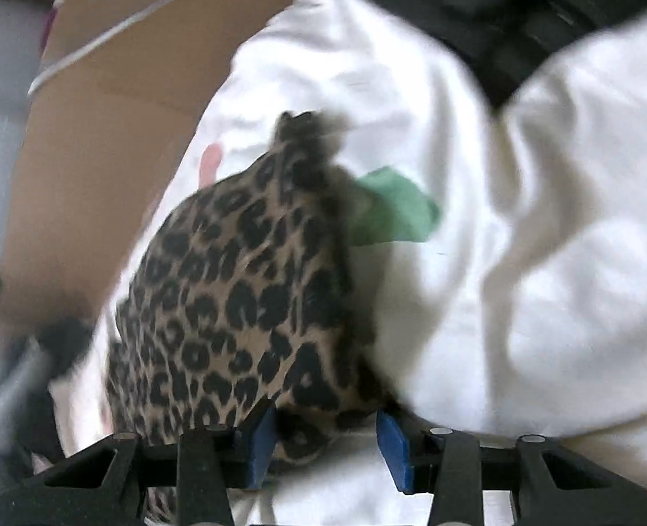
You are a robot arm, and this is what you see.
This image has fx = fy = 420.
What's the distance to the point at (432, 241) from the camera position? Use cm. 14.6
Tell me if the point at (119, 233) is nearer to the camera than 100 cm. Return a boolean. True
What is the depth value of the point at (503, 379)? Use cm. 10.8
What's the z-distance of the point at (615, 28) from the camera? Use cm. 10.0
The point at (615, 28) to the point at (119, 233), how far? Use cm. 65.1
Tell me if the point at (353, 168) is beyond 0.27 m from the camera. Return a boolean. False
